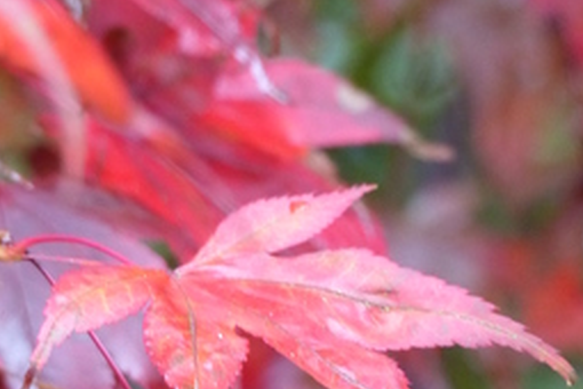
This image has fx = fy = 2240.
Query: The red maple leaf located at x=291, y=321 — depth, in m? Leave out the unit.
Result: 0.222
